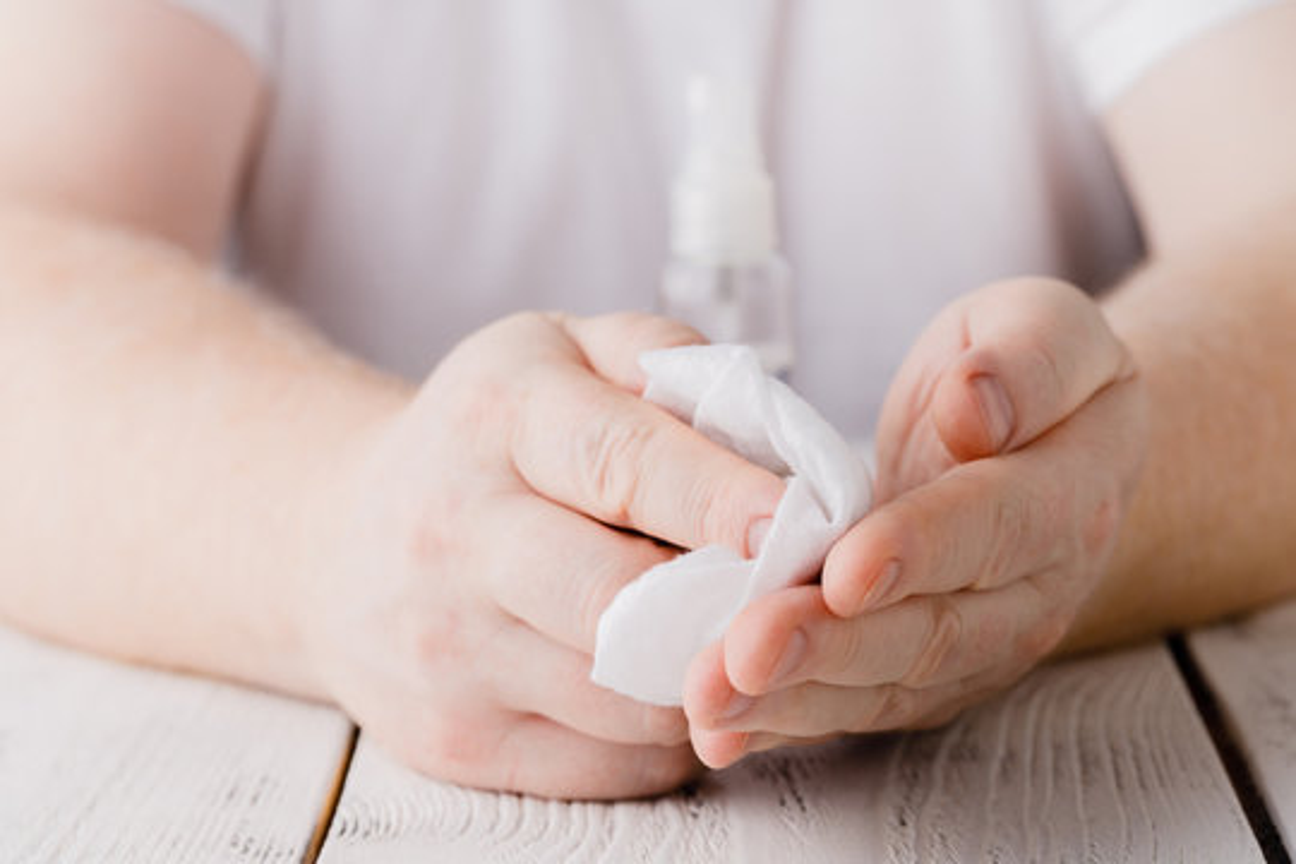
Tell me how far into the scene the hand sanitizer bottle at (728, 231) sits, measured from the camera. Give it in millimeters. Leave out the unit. 738
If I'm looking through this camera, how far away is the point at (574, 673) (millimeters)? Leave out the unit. 585
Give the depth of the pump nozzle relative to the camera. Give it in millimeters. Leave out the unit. 733
